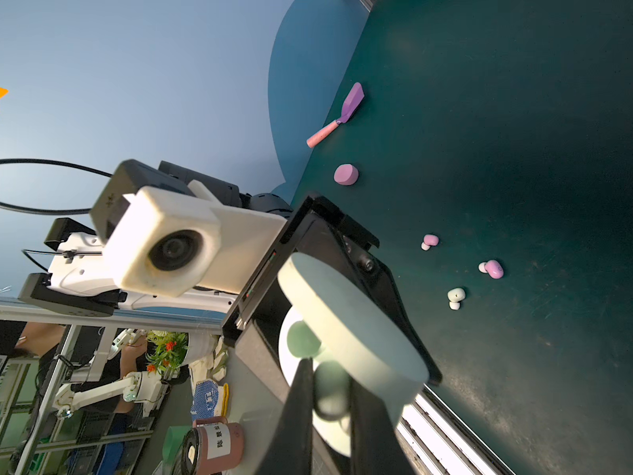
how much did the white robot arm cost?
Can't tell the arm's price from a photo.
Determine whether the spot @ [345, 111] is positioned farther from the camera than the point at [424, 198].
yes
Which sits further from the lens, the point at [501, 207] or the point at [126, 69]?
My answer is the point at [126, 69].
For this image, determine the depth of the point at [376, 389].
Maybe 2.9 inches.
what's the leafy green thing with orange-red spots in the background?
a plant with orange-red flowers
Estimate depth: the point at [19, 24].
It's about 18.1 inches away.
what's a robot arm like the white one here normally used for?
It's normally used to move, pick up and handle objects automatically.
